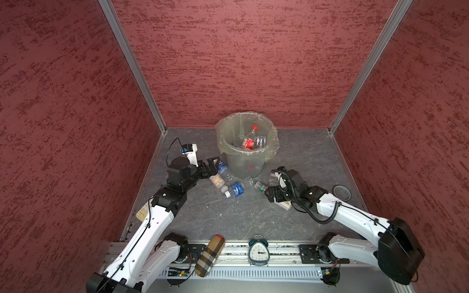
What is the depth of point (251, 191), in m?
0.948
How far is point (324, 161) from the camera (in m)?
1.072
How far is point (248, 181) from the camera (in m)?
0.921
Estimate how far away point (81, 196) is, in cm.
63.1
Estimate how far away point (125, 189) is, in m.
0.880
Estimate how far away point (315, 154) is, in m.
1.108
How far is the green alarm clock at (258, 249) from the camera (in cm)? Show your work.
Edges: (248, 249), (269, 249)
Actual span ≈ 8.4 cm
Span in the image = 269 − 248 = 21 px
Focal length ≈ 180 px
Depth = focal length × actual span ÷ span in the image = 180 × 8.4 ÷ 21 = 72.0 cm
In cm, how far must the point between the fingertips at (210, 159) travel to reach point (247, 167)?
25.2
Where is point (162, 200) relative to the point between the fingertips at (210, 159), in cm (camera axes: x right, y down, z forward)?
-10.4, 10.4, -23.6
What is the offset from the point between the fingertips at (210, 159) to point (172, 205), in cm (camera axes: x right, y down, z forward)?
-6.7, 11.4, -24.7
